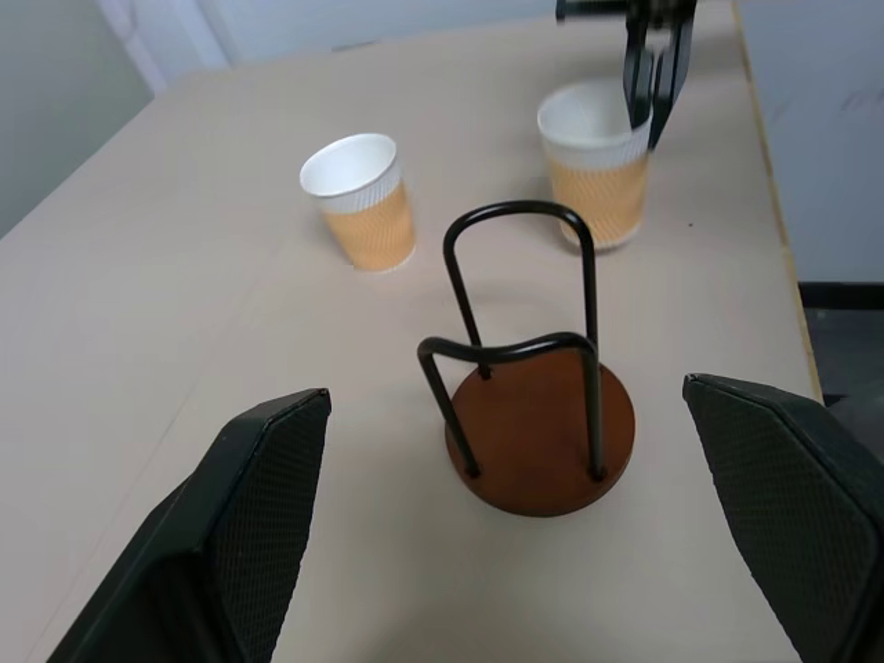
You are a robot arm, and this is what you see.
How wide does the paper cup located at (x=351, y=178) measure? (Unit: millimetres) 59 millimetres
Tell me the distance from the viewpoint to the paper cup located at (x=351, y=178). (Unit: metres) 0.386 metres
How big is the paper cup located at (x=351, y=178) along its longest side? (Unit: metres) 0.093 metres
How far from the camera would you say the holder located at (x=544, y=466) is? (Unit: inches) 10.5 inches
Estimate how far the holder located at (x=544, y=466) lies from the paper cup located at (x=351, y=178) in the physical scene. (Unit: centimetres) 24.0 centimetres
